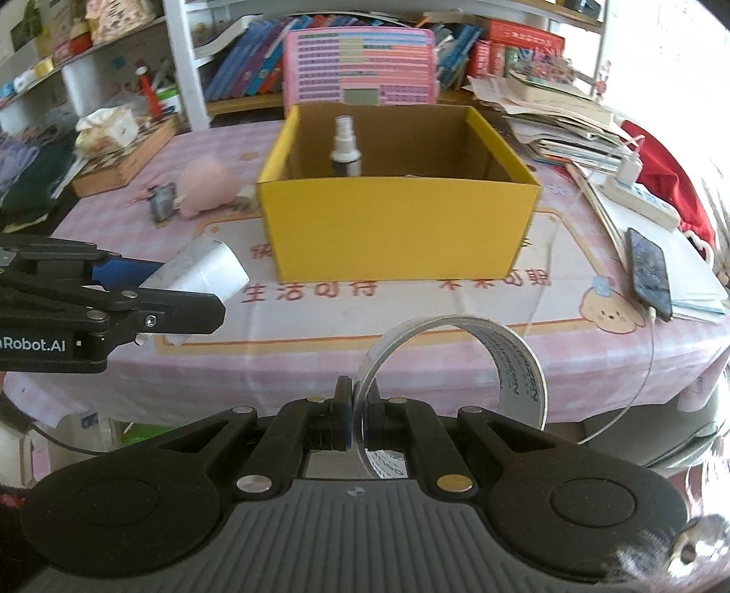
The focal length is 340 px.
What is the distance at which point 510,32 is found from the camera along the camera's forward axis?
0.549m

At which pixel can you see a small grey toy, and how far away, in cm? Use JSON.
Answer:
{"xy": [162, 201], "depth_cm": 40.6}

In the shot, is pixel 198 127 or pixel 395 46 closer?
pixel 395 46

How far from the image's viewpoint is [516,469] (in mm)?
56

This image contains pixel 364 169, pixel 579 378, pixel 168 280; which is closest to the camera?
pixel 168 280

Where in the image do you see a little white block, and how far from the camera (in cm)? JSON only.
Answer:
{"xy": [247, 197], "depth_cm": 40.9}

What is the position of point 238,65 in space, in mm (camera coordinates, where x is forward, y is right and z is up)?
(619, -269, 557)

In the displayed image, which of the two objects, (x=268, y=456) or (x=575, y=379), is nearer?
(x=268, y=456)

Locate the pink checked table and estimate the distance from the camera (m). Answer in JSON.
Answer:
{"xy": [456, 361], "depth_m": 0.282}

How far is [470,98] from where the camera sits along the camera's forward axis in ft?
2.137

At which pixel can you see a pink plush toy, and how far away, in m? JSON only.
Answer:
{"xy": [208, 183], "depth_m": 0.382}

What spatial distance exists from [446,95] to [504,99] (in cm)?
18.1

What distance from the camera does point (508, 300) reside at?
1.057 ft

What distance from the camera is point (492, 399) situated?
0.953 ft

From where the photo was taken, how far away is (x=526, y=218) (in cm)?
27.6

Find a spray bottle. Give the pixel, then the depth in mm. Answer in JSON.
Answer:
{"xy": [346, 148], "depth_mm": 354}

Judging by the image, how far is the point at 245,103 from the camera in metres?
0.645

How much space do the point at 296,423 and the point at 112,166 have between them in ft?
2.170

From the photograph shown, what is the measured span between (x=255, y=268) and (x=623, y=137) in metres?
0.714

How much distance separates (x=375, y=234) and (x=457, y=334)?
116 mm

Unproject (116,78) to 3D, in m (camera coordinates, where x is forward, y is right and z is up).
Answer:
(0.715, -0.770, 0.734)

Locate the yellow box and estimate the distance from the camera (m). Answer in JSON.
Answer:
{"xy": [402, 228], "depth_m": 0.288}

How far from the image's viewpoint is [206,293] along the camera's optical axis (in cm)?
14.9
